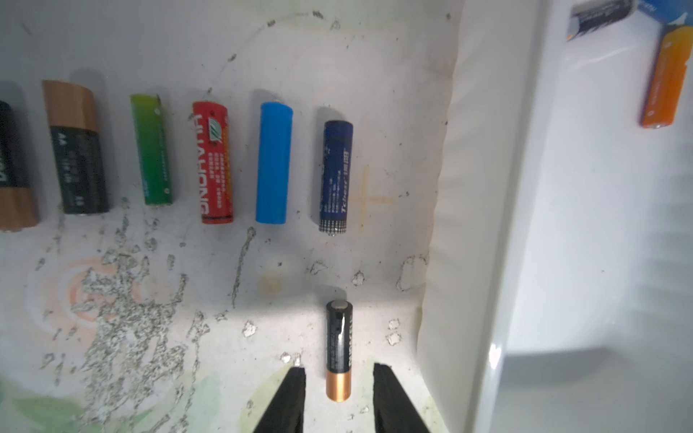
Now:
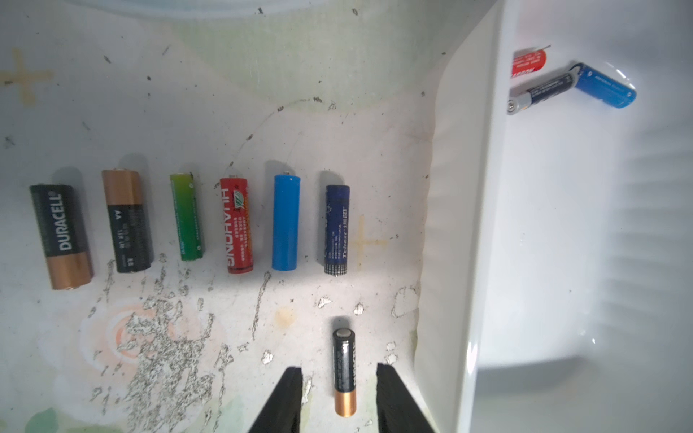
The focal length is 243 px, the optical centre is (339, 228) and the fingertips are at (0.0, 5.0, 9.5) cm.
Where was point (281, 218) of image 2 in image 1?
[268, 158]
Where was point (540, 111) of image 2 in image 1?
[589, 44]
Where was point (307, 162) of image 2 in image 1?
[303, 94]
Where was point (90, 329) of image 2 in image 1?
[38, 284]
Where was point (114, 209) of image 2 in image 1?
[58, 131]
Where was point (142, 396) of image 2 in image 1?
[102, 366]
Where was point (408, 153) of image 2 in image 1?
[426, 91]
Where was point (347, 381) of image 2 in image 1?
[341, 360]
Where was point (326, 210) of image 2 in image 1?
[324, 153]
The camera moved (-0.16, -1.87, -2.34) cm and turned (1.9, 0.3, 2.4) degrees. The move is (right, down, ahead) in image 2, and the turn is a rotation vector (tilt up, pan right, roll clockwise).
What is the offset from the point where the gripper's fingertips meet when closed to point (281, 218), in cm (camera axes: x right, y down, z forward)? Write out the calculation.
Match in image 1: (268, 158)
Lens distortion: small
With the camera's turn undone = (268, 158) rotated by (-1.9, -0.3, -2.4) degrees = (265, 170)
Shift in y = 170 - 218 = -48 px
Pixels from centre = 170 - 228 = -58 px
Depth = (focal length * move down - pixels from centre * move ahead) / shift = (243 * (-1.87) - (-58) * (-2.34)) / (-48) = (-454.41 - 135.72) / (-48) = -590.13 / (-48) = 12.3 cm
Right of the camera = (x - centre x) * depth / focal length = (281 - 339) * 12.3 / 243 = -2.9 cm
Down from the camera = (y - centre y) * depth / focal length = (218 - 228) * 12.3 / 243 = -0.5 cm
From the fingertips = (right, down, depth) - fingertips = (-2.9, -0.5, 12.3) - (0.0, 5.0, 9.5) = (-2.9, -5.5, 2.8) cm
Between the fingers? no
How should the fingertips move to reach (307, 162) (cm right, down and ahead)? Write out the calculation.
Match in image 1: (303, 94)
Lens distortion: small
With the camera's turn undone = (303, 94) rotated by (-1.9, -0.3, -2.4) degrees = (297, 106)
Shift in y = 106 - 162 = -56 px
Pixels from centre = 106 - 228 = -122 px
Depth = (focal length * move down - pixels from centre * move ahead) / shift = (243 * (-1.87) - (-122) * (-2.34)) / (-56) = (-454.41 - 285.48) / (-56) = -739.89 / (-56) = 13.2 cm
Right of the camera: about -1.8 cm
Down from the camera: about -3.4 cm
From the fingertips = (right, down, depth) - fingertips = (-1.8, -3.4, 13.2) - (0.0, 5.0, 9.5) = (-1.8, -8.4, 3.7) cm
Between the fingers? no
